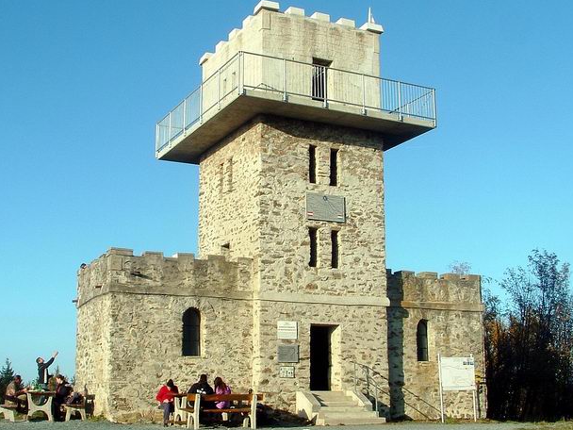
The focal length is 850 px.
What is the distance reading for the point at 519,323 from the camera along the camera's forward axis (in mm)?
35291

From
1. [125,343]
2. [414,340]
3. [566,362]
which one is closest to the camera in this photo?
[125,343]

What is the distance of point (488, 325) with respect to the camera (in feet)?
116

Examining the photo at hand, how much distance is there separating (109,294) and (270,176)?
529 centimetres

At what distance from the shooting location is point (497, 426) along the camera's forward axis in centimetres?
2070

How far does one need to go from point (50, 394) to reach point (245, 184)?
7.64m

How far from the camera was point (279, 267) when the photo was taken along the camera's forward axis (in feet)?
74.0

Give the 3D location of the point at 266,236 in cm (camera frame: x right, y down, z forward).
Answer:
(-54, 56, 2248)

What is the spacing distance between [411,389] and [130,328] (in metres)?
8.30

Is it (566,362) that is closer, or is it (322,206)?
(322,206)

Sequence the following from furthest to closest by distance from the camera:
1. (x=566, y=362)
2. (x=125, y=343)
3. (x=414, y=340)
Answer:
(x=566, y=362) → (x=414, y=340) → (x=125, y=343)

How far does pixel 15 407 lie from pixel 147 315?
382 centimetres

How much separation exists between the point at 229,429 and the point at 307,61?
10649 millimetres

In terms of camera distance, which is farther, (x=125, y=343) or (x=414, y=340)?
(x=414, y=340)

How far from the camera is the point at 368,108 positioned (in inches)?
928

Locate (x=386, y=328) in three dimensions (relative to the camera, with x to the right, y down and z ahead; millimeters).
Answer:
(2787, 3156, 23706)

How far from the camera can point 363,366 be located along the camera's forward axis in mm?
23053

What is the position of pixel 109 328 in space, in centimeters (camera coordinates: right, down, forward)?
(-434, 279, 2074)

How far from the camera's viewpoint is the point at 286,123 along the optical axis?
76.8ft

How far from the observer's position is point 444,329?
25.1 metres

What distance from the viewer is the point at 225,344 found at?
2202 centimetres

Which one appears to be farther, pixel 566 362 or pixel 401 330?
pixel 566 362

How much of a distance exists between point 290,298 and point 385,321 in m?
2.99
